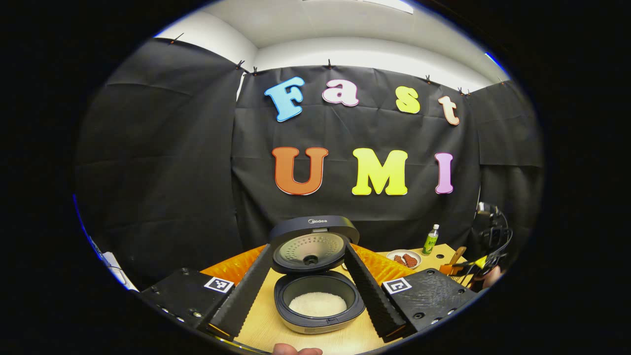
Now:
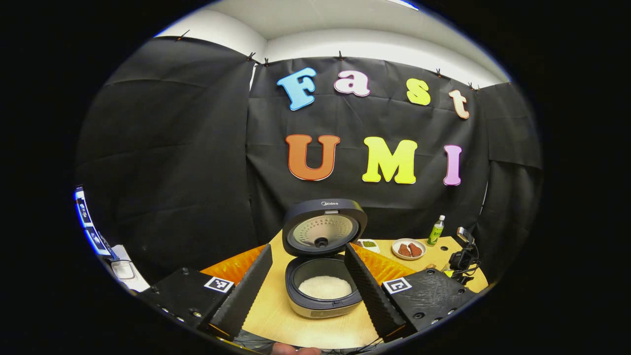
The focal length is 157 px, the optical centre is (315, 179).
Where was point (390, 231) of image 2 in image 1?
[383, 243]
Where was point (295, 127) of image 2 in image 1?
[281, 139]
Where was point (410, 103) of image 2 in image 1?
[400, 112]
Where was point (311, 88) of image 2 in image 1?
[299, 99]
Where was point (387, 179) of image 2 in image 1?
[378, 191]
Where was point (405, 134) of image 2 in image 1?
[395, 144]
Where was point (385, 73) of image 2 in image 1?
[374, 82]
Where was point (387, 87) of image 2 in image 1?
[376, 95]
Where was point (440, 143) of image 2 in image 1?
[431, 152]
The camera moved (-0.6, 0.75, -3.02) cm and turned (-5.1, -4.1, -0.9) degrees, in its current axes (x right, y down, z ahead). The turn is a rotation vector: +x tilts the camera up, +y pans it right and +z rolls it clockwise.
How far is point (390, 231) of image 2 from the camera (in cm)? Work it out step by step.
Match in image 1: (383, 243)
Lens distortion: too large to triangulate
Estimated depth ≈ 87.6 cm
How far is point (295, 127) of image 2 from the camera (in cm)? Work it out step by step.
Match in image 1: (281, 139)
Lens distortion: too large to triangulate
Estimated depth ≈ 89.4 cm
